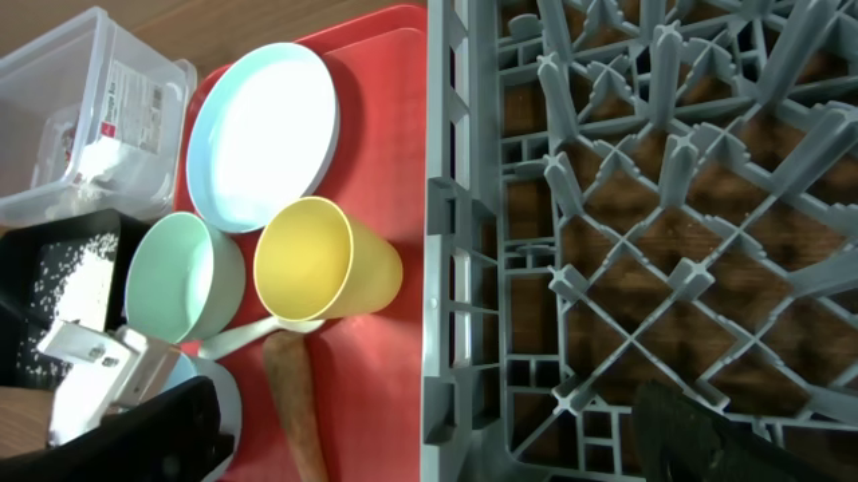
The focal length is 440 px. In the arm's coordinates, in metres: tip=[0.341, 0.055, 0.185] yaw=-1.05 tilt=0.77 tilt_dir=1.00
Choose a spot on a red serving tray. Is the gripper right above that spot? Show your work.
Red serving tray: at (365, 348)
Going straight down, the gripper lands at: (553, 365)
Error right in the image ≈ -0.137 m
Error up in the image ≈ 0.009 m
Image right, in the arm's axes = (cos(yaw), sin(yaw)) = (cos(-1.05), sin(-1.05)) = (0.498, -0.867)
Image up, in the arm's axes = (-sin(yaw), cos(yaw)) = (0.867, 0.498)
Move = error right × image right + error up × image up = -0.137 × (0.498, -0.867) + 0.009 × (0.867, 0.498) = (-0.060, 0.123) m
Goal = tip + move = (0.341, 0.055) + (-0.060, 0.123) = (0.281, 0.178) m
Distance to move = √((-0.060)² + 0.123²) = 0.137 m
Lined up (within 0.02 m)? 0.137 ≥ 0.02, so no
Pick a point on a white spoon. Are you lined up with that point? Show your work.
White spoon: at (236, 336)
Going straight down, the gripper lands at: (553, 365)
Error right in the image ≈ -0.263 m
Error up in the image ≈ 0.017 m
Image right, in the arm's axes = (cos(yaw), sin(yaw)) = (cos(-1.05), sin(-1.05)) = (0.498, -0.867)
Image up, in the arm's axes = (-sin(yaw), cos(yaw)) = (0.867, 0.498)
Move = error right × image right + error up × image up = -0.263 × (0.498, -0.867) + 0.017 × (0.867, 0.498) = (-0.116, 0.236) m
Goal = tip + move = (0.341, 0.055) + (-0.116, 0.236) = (0.225, 0.291) m
Distance to move = √((-0.116)² + 0.236²) = 0.263 m
Lined up (within 0.02 m)? 0.263 ≥ 0.02, so no
